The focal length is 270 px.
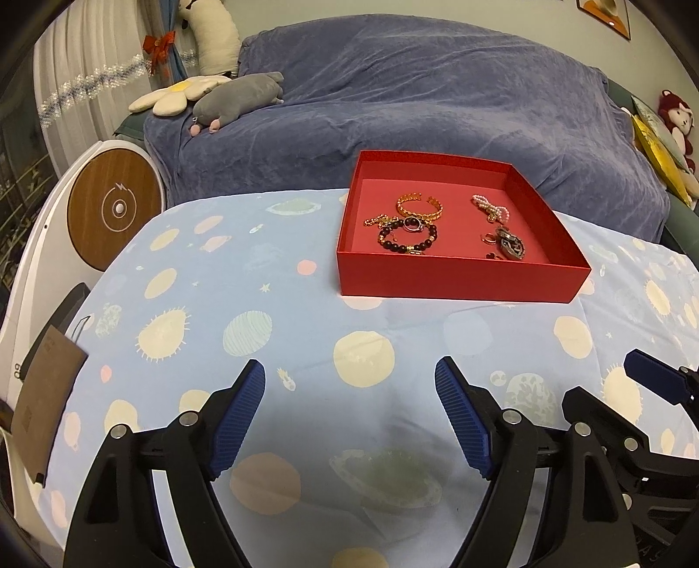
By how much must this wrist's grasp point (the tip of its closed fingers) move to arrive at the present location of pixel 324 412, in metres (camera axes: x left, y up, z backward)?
(0.018, -0.046, -0.041)

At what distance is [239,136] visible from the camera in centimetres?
75.7

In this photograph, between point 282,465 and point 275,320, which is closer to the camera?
point 282,465

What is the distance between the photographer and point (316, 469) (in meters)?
0.145

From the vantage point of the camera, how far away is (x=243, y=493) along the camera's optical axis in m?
0.131

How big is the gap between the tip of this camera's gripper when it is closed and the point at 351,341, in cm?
7.7

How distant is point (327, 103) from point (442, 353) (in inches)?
41.57

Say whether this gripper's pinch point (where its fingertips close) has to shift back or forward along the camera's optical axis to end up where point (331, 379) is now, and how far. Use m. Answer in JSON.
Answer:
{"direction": "forward", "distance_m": 0.057}

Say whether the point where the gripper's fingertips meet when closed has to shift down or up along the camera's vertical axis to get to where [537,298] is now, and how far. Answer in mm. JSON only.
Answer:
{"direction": "up", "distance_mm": 30}

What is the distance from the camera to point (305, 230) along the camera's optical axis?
1.020 ft

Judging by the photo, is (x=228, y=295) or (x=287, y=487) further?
(x=228, y=295)

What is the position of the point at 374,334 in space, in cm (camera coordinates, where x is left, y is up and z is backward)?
(-1.8, -3.2, -21.1)

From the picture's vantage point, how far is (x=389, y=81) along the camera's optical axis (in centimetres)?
85.5

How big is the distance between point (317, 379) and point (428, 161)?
34.0cm

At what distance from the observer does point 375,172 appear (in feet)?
1.250

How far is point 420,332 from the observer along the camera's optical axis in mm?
210

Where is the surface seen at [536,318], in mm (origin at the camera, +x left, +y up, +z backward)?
(-171, -23, -207)

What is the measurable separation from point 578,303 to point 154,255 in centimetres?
53.8

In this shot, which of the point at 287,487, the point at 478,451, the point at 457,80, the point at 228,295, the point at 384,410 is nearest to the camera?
the point at 478,451

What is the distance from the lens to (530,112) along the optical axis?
0.752 metres

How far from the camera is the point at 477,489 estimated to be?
12.5 cm

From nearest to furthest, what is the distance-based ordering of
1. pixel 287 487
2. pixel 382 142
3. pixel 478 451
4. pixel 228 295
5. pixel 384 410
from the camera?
pixel 478 451, pixel 287 487, pixel 384 410, pixel 228 295, pixel 382 142

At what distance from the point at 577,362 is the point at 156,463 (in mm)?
284

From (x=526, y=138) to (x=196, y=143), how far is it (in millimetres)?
1159

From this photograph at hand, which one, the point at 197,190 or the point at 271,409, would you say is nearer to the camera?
the point at 271,409

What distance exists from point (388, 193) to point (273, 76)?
1080 mm

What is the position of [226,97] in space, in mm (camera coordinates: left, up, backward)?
(484, 762, -764)
